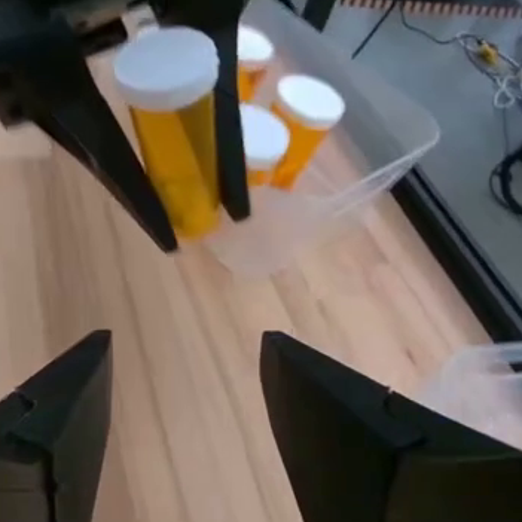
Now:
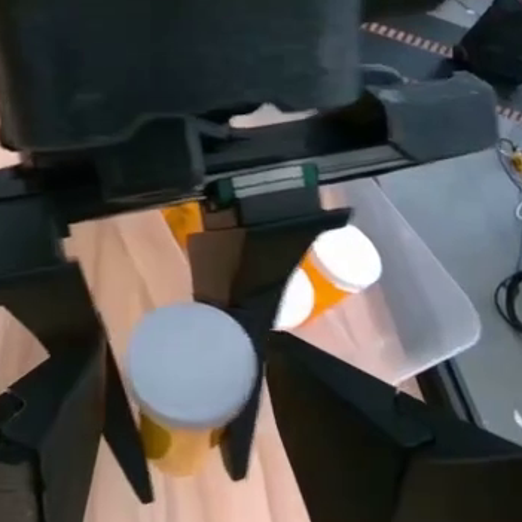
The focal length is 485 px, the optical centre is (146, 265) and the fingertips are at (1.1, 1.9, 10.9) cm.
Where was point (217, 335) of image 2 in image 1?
[188, 45]
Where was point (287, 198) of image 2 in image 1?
out of view
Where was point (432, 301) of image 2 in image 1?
[386, 120]
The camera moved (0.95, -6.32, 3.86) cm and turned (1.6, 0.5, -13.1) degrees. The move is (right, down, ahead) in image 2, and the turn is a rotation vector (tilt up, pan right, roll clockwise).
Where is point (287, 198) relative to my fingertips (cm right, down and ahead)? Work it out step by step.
Match in image 1: out of view, so can't triangulate
Depth ≈ 11.7 cm
Right of the camera = (x - centre x) · depth / focal length = (287 - 146) · 11.7 / 485 = 3.4 cm
Down from the camera = (y - centre y) · depth / focal length = (198 - 265) · 11.7 / 485 = -1.6 cm
Offset = (right, down, depth) - fingertips = (3.4, -1.6, 11.7) - (1.1, 1.9, 10.9) = (2.3, -3.5, 0.8) cm
Is that point where the fingertips would close? no
